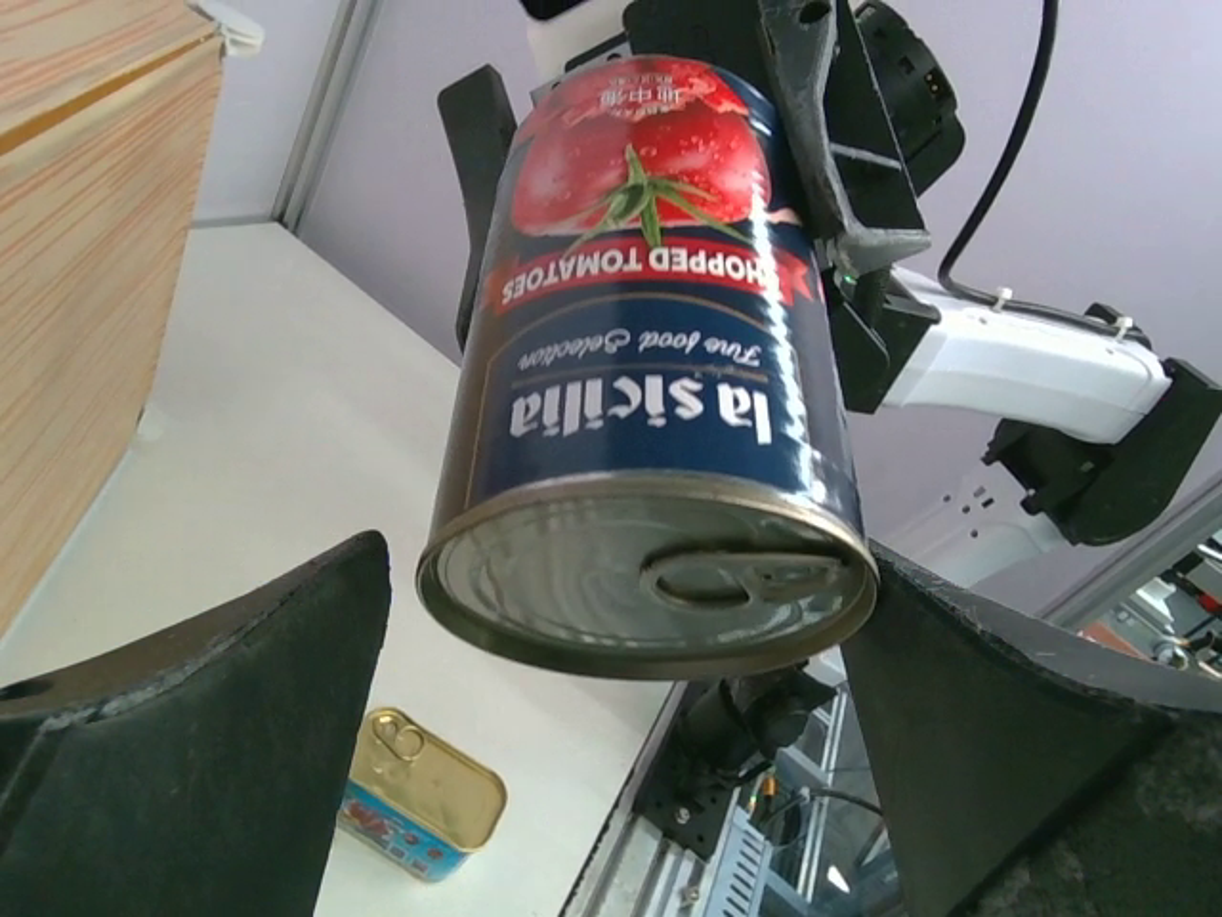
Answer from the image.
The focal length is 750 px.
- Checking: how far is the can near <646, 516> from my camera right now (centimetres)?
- 9.9 centimetres.
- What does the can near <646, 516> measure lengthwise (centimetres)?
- 12.0 centimetres.
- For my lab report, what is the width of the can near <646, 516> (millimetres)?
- 63 millimetres.
